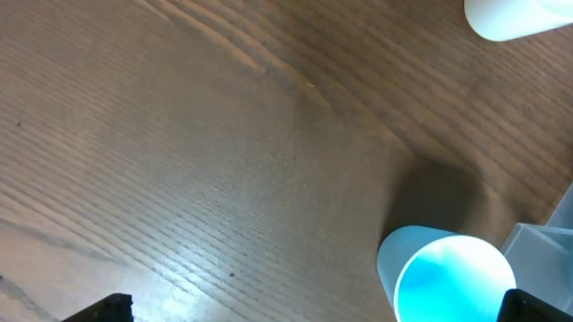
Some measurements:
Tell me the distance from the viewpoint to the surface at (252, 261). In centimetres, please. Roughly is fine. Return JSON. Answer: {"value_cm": 30}
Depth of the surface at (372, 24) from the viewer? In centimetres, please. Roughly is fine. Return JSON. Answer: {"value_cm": 30}
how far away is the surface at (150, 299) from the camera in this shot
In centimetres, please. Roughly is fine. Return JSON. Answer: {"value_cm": 30}
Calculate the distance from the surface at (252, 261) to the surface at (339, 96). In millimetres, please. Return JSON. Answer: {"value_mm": 147}
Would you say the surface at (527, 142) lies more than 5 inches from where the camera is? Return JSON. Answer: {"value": true}
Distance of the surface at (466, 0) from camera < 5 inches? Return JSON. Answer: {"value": false}
